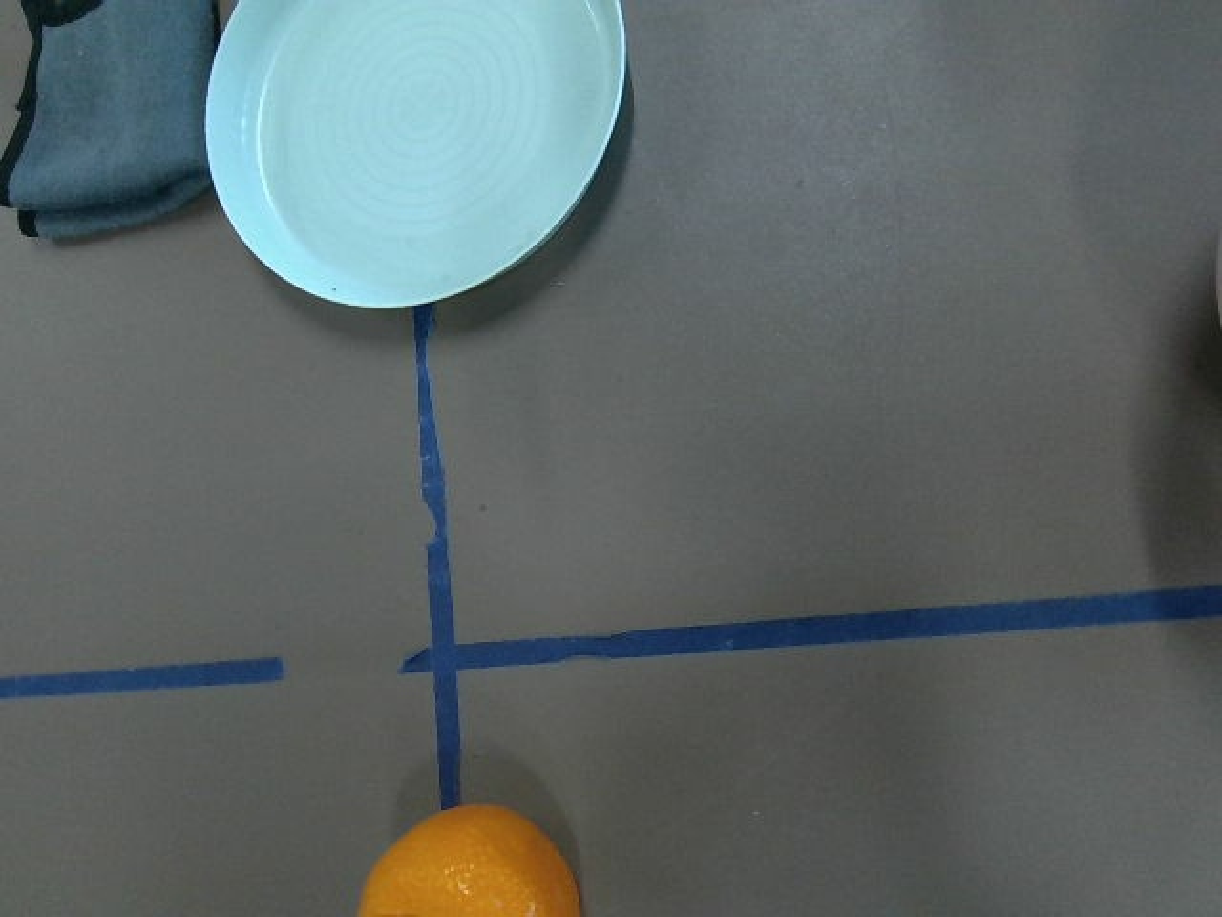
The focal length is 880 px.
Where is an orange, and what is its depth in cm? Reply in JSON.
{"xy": [472, 860], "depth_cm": 28.9}
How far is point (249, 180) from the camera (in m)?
0.38
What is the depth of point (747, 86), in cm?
34.2
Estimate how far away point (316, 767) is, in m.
0.36
